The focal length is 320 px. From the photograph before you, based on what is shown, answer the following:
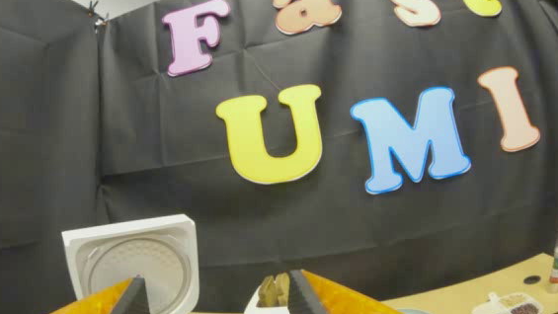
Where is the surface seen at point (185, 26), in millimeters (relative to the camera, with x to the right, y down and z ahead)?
(-379, -637, 1195)

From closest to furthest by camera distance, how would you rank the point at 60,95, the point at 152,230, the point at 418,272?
the point at 152,230, the point at 418,272, the point at 60,95

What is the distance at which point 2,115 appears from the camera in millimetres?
721

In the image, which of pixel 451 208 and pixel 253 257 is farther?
pixel 253 257

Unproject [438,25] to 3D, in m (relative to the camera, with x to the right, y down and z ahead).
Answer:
(0.615, -0.520, 0.963)

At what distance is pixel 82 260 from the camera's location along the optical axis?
44.3 cm

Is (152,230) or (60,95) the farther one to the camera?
(60,95)

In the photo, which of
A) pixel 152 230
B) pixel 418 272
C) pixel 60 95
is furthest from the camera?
pixel 60 95

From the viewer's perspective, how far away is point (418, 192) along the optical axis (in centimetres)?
91.8

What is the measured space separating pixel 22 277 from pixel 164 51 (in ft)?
3.718

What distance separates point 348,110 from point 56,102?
1.084m

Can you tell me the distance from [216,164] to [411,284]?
0.808 m

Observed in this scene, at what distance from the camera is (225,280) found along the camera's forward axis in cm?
99.5

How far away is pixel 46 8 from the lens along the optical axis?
948 mm

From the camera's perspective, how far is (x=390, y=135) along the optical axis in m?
0.956

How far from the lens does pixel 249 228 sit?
100.7cm

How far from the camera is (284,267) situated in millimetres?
972

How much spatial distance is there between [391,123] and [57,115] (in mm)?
1204

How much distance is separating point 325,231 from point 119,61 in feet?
3.908

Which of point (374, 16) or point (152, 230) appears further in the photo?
point (374, 16)

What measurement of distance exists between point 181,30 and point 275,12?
0.416 metres

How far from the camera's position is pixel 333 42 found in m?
1.037

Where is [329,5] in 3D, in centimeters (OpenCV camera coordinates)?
(21.7, -63.2, 105.1)
